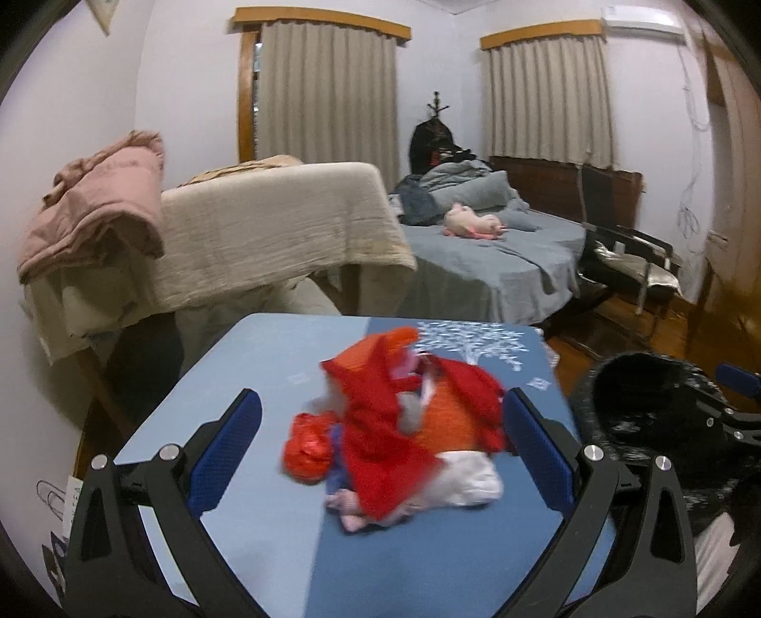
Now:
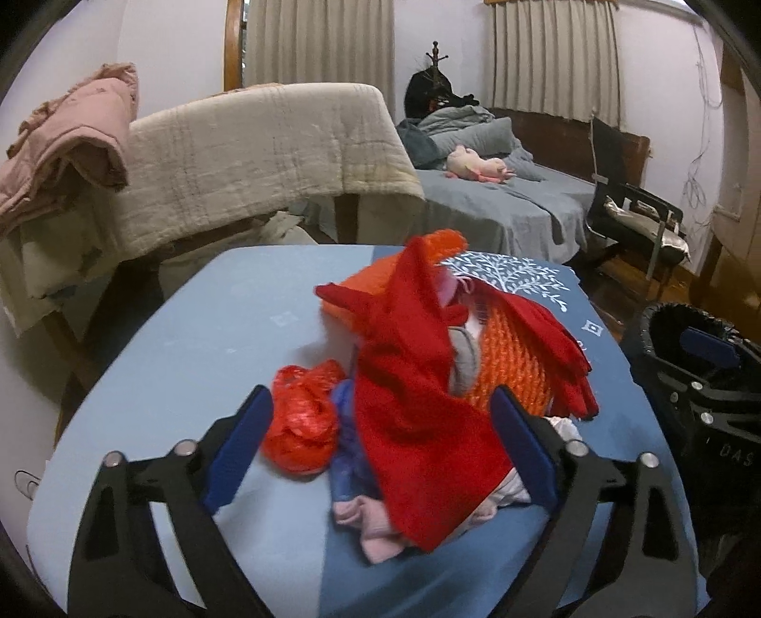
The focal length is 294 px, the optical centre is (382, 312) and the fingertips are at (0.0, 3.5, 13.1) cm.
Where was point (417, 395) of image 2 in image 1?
[377, 433]
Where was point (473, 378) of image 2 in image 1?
[418, 424]
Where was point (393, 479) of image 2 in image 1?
[362, 481]
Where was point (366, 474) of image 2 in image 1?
[348, 478]
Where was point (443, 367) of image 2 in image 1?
[394, 418]
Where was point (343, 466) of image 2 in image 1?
[335, 474]
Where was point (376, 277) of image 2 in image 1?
[358, 358]
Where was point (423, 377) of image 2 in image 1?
[381, 423]
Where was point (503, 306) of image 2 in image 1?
[449, 375]
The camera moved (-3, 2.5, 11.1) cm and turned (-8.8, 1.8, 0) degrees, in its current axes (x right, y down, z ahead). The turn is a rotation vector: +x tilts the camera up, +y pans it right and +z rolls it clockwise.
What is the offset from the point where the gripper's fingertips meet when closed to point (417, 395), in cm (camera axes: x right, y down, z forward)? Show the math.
Match in image 1: (377, 433)
Lens distortion: small
Without the rotation = (377, 433) rotated by (8.8, -1.8, 0) degrees = (368, 383)
Parallax in x = 368 - 417 = -49 px
Pixels from centre = 368 - 382 = -14 px
Depth = (focal length · move right - pixels from centre · move ahead) / parallax = (294 · (-3) - (-14) · 11.1) / (-49) = (-882 - (-155.4)) / (-49) = -726.6 / (-49) = 14.8 cm
Right of the camera = (x - centre x) · depth / focal length = (417 - 382) · 14.8 / 294 = 1.8 cm
Down from the camera = (y - centre y) · depth / focal length = (395 - 312) · 14.8 / 294 = 4.2 cm
Offset = (right, down, depth) - fingertips = (1.8, 4.2, 14.8) - (0.0, 3.5, 13.1) = (1.8, 0.7, 1.7) cm
Would the fingertips close on that exact spot? maybe
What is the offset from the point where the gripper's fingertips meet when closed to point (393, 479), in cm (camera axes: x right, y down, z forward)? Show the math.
Match in image 1: (362, 481)
Lens distortion: too large to triangulate
Depth by eye ≈ 12.2 cm
Right of the camera ≈ 0.5 cm
Down from the camera ≈ 7.9 cm
Offset = (right, down, depth) - fingertips = (0.5, 7.9, 12.2) - (0.0, 3.5, 13.1) = (0.5, 4.4, -0.9) cm
Would the fingertips close on that exact spot? no
